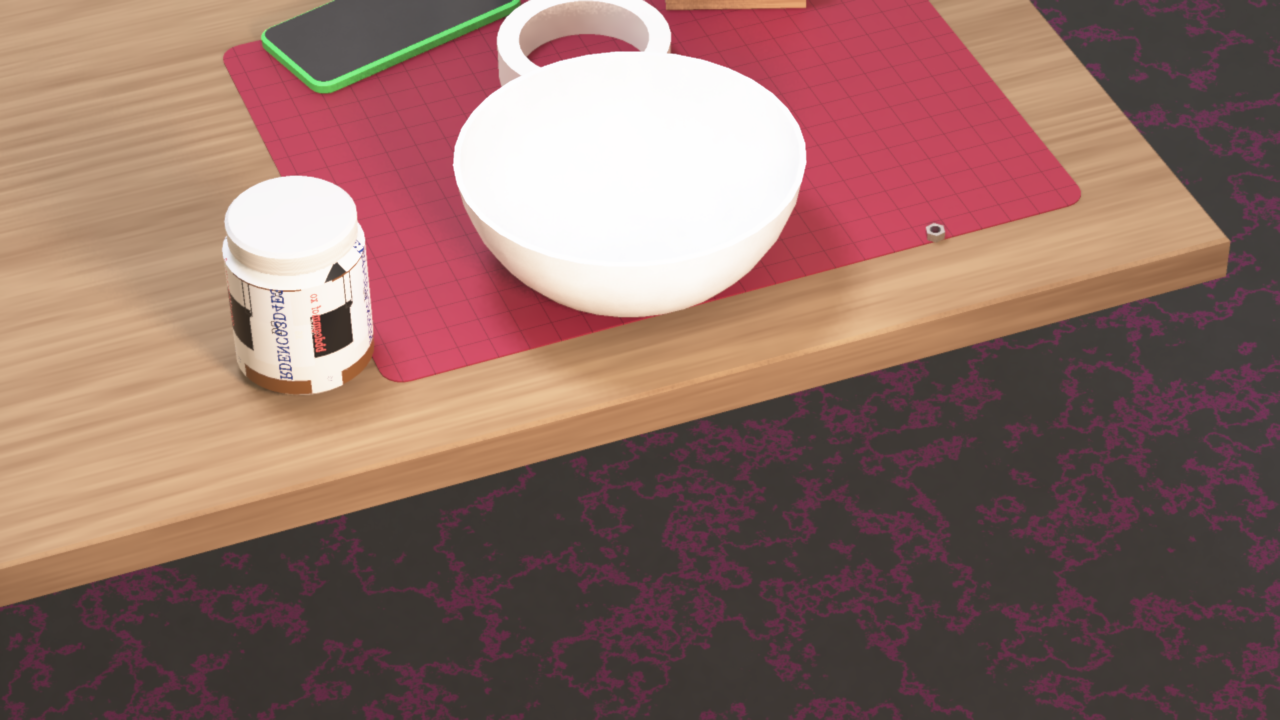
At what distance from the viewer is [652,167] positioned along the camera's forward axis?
1794mm

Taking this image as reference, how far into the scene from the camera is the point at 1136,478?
278.1 centimetres

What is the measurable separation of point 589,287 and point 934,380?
4.126 ft

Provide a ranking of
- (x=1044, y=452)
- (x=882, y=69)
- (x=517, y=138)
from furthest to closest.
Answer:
(x=1044, y=452) > (x=882, y=69) > (x=517, y=138)

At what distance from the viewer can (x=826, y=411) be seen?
2852 millimetres

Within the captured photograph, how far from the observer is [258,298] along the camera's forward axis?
163.6 cm

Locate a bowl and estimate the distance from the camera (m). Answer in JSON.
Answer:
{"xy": [630, 179], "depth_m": 1.794}

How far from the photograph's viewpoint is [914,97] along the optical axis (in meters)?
1.869

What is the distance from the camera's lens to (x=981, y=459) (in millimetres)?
2802

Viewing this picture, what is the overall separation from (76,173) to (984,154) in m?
0.512

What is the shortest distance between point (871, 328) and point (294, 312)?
0.308 metres

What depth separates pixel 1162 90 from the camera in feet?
10.503

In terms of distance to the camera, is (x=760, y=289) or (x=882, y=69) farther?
(x=882, y=69)

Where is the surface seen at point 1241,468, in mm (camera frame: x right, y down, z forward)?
(518, 93, 2788)

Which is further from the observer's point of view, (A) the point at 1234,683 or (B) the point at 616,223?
(A) the point at 1234,683

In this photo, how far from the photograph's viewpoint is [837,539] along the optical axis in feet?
8.958

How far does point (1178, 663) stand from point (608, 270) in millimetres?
1110

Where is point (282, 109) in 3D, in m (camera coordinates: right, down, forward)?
(-0.206, -0.145, 1.870)
